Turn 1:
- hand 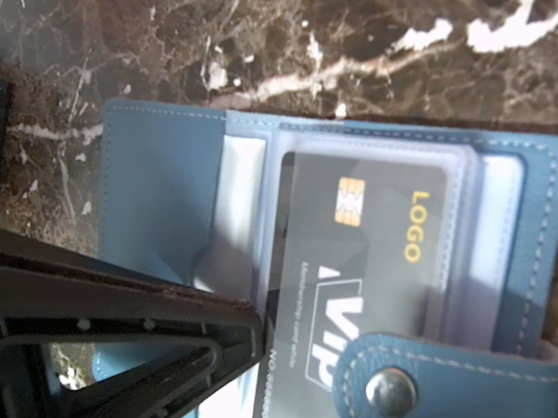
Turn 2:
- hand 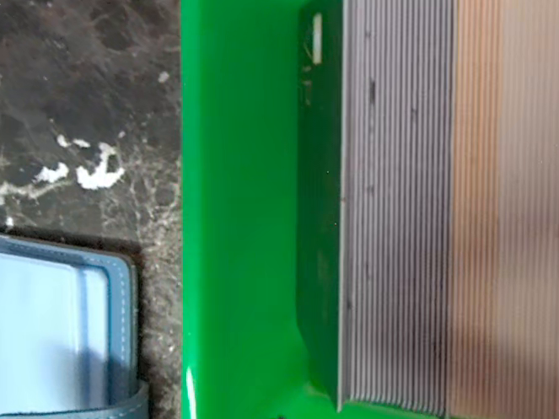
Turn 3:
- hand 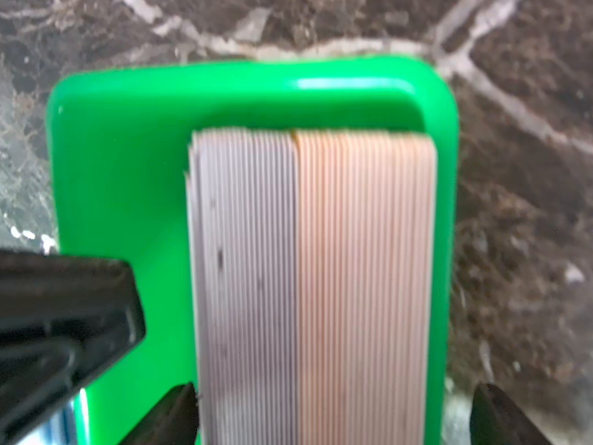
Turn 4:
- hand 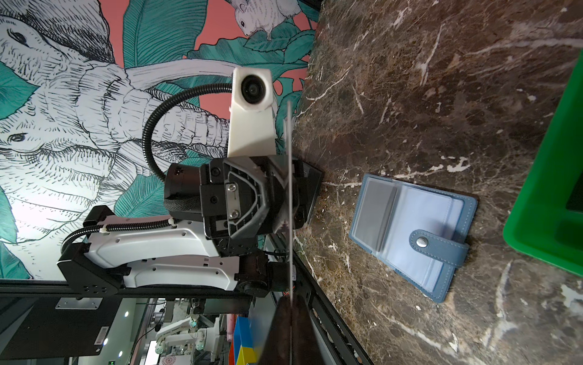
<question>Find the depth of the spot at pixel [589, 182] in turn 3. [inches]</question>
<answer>3.3</answer>
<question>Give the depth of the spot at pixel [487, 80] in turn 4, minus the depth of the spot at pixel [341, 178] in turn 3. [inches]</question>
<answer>5.5</answer>
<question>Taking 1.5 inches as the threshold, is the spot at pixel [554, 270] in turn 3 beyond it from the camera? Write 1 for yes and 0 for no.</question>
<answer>1</answer>
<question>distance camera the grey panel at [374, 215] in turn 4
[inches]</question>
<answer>11.6</answer>
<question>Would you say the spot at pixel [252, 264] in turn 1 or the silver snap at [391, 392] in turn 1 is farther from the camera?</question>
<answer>spot at pixel [252, 264] in turn 1</answer>
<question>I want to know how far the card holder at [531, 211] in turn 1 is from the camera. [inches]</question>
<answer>3.5</answer>
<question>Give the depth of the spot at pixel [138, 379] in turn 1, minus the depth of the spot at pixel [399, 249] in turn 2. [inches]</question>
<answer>0.8</answer>
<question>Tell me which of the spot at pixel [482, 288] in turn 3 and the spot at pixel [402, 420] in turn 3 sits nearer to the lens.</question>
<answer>spot at pixel [402, 420] in turn 3</answer>
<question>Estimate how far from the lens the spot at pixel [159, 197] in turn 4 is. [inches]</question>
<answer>25.8</answer>
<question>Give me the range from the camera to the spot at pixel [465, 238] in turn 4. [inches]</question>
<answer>7.7</answer>
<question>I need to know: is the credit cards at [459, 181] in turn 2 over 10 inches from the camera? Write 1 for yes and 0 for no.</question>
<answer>0</answer>
